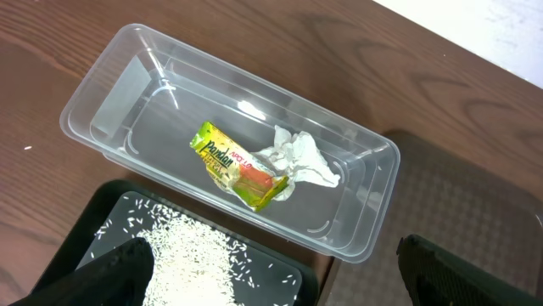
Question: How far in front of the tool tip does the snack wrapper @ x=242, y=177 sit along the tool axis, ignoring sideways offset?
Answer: ~0.218 m

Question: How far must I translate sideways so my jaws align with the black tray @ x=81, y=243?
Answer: left: 0.217 m

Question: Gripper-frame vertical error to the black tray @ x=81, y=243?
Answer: down: 0.156 m

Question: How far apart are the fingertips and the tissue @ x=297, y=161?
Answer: ~0.248 m

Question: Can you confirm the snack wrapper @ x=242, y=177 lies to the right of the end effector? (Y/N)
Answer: N

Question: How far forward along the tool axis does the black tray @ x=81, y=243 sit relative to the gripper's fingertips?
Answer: ~0.162 m

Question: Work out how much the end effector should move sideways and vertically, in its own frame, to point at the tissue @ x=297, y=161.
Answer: right: 0.030 m / down: 0.086 m

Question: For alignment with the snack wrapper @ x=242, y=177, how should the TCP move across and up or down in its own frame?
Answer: left: 0.038 m / down: 0.101 m

